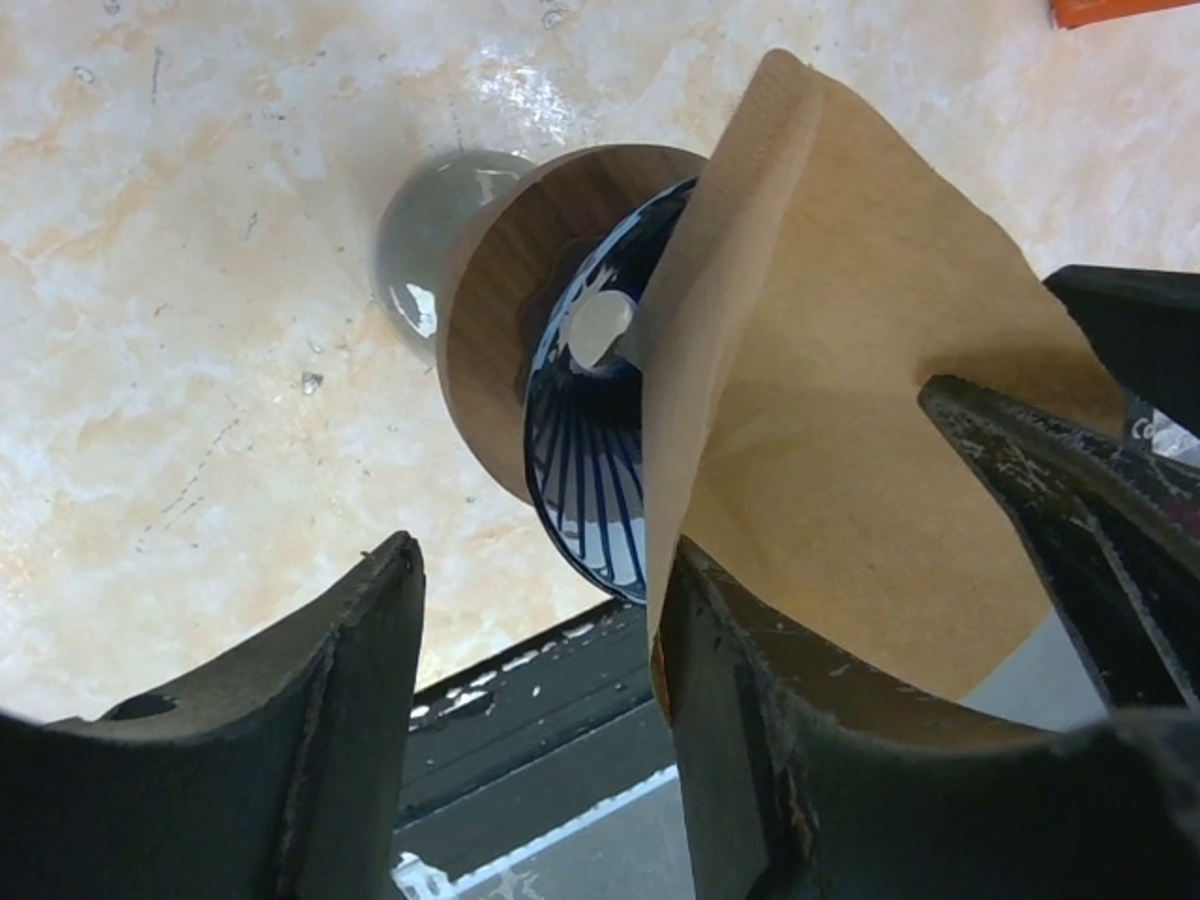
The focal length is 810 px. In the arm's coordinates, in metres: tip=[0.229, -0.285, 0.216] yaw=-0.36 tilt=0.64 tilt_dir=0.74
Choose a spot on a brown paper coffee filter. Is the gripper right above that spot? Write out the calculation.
Brown paper coffee filter: pixel (844, 285)
Going straight down, the gripper lands at: (382, 354)
Gap right in the image ≈ 0.052 m
Gap up in the image ≈ 0.049 m
Image right, in the arm's axes = (cos(yaw), sin(yaw)) = (cos(-0.36), sin(-0.36)) = (0.936, -0.352)
Image up, in the arm's axes = (-sin(yaw), cos(yaw)) = (0.352, 0.936)
Move = gap right * image right + gap up * image up = 0.052 * (0.936, -0.352) + 0.049 * (0.352, 0.936) = (0.066, 0.028) m
Goal = tip + move = (0.229, -0.285) + (0.066, 0.028) = (0.295, -0.257) m
Distance to move = sqrt(0.066^2 + 0.028^2) = 0.072 m
Lined up (within 0.02 m)? 0.072 >= 0.02, so no
